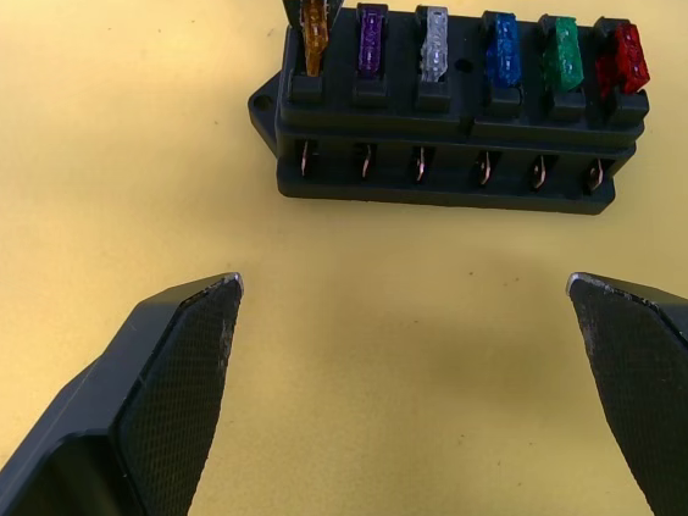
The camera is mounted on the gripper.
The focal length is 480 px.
**Question:** How much distance separates the camera from the point at (172, 232)? Give it in cm. Just the number.
**Answer:** 12.8

**Question:** Tell me: the point at (176, 94) or the point at (562, 159), which is nearer the camera?
**Answer:** point at (562, 159)

**Question:** distance camera the point at (379, 50)
Give it in cm. Just the number.
**Answer:** 11.2

**Question:** How far is the point at (379, 50) to the point at (172, 232)? Give it in cm. Just the number.
**Answer:** 6.9

**Question:** Kindly provide the distance between the point at (122, 331) and the point at (44, 367). Give it in cm. Just the number.
**Answer:** 5.8

